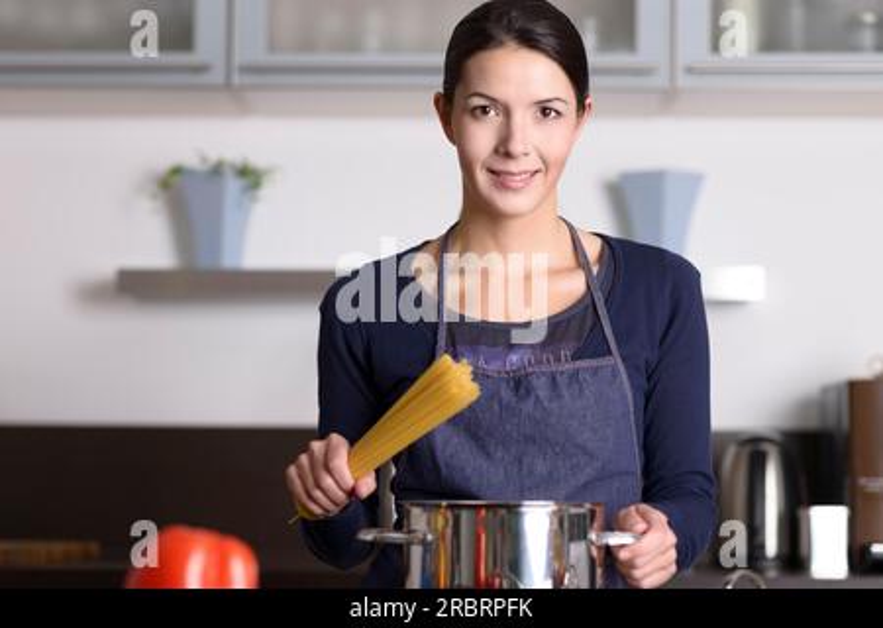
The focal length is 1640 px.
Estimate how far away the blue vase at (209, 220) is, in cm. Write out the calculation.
Edge pixels: (213, 173), (213, 268)
True span ≈ 19.0 cm
Apparent span = 268 − 173 = 95 px
Depth = focal length × true span ÷ apparent span = 1640 × 19.0 ÷ 95 = 328.0 cm
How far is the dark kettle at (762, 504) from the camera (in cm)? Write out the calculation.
Edge pixels: (762, 435), (760, 572)
True span ≈ 25.5 cm
Apparent span = √((762 − 760)² + (572 − 435)²) = 137 px
Depth = focal length × true span ÷ apparent span = 1640 × 25.5 ÷ 137 = 305.3 cm
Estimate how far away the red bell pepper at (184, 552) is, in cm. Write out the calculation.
Edge pixels: (128, 569), (259, 569)
True span ≈ 7.0 cm
Apparent span = 259 − 128 = 131 px
Depth = focal length × true span ÷ apparent span = 1640 × 7.0 ÷ 131 = 87.6 cm
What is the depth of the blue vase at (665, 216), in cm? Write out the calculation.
Edge pixels: (616, 180), (703, 180)
True span ≈ 17.2 cm
Apparent span = 703 − 616 = 87 px
Depth = focal length × true span ÷ apparent span = 1640 × 17.2 ÷ 87 = 324.2 cm
